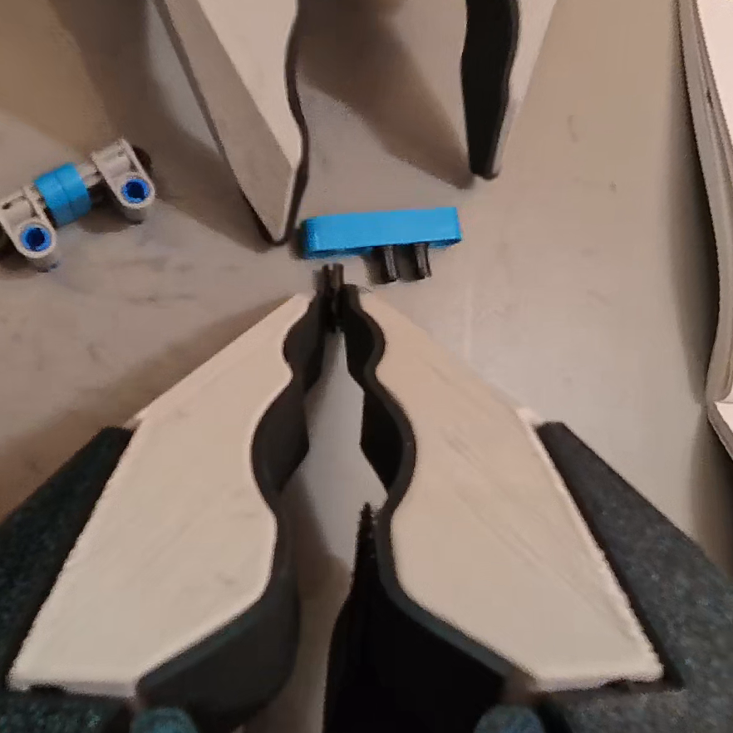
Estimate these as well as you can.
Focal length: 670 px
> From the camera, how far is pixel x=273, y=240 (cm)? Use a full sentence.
Pixel x=273, y=240 appears at a camera distance of 15.2 cm.
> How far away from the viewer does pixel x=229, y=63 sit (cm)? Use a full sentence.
Seen from the camera, pixel x=229, y=63 lies at a depth of 11.5 cm.
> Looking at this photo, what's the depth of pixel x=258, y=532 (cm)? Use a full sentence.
Seen from the camera, pixel x=258, y=532 lies at a depth of 7.8 cm.
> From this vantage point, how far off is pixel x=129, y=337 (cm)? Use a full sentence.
Pixel x=129, y=337 sits 14.3 cm from the camera.
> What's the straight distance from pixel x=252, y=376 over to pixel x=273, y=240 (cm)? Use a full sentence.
The segment joining pixel x=252, y=376 and pixel x=273, y=240 has a length of 5.7 cm.
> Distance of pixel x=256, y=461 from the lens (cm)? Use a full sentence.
The camera sees pixel x=256, y=461 at a depth of 8.9 cm.
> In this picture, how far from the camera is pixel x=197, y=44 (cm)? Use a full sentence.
From the lens, pixel x=197, y=44 is about 11.3 cm away.
